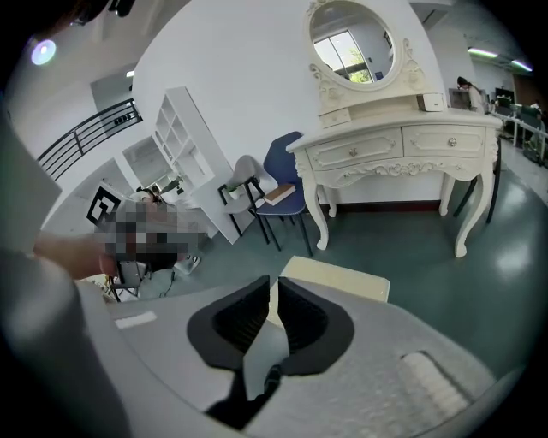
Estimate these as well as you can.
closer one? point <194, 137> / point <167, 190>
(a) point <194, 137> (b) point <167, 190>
(a) point <194, 137>

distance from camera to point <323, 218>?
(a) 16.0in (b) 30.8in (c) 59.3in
(b) 30.8in

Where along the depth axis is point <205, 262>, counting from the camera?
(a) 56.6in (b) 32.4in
(a) 56.6in

